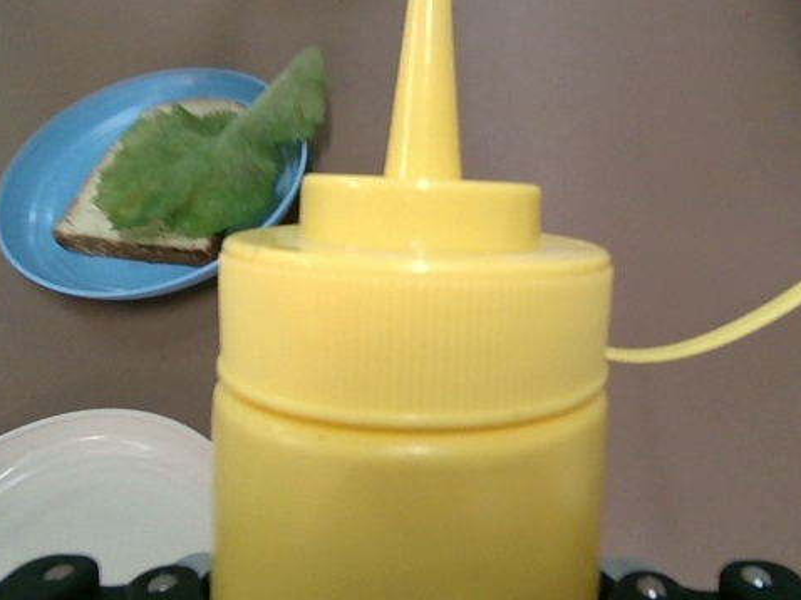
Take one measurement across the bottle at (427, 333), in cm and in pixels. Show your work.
Actual size ≈ 5.3 cm
Opposite edges: (221, 325), (605, 341)
Apparent size = √((605 - 221)² + (341 - 325)²) = 384 px
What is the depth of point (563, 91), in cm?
47.6
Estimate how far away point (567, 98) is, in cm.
47.2
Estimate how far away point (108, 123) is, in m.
0.452
